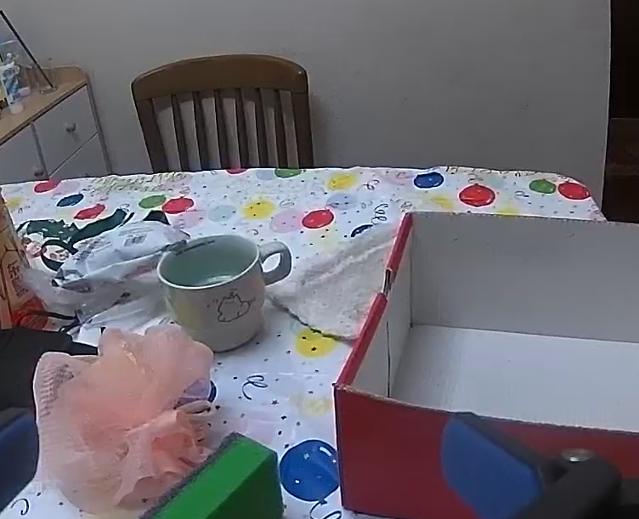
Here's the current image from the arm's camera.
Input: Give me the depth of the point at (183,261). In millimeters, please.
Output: Its depth is about 496 millimeters.
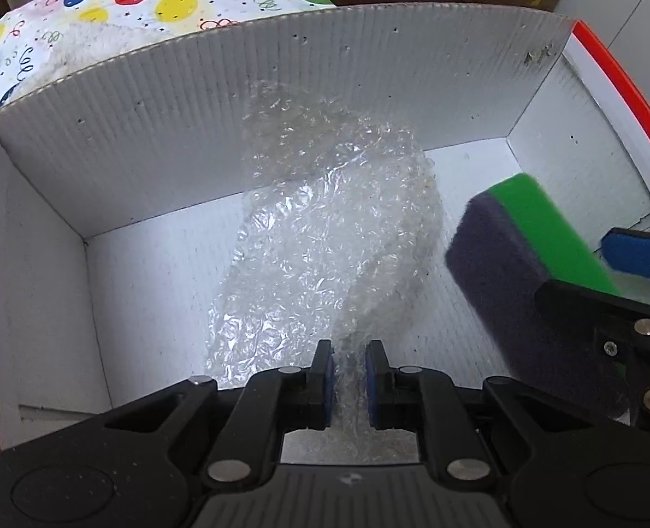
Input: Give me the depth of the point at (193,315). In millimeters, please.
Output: Its depth is about 187 millimeters.
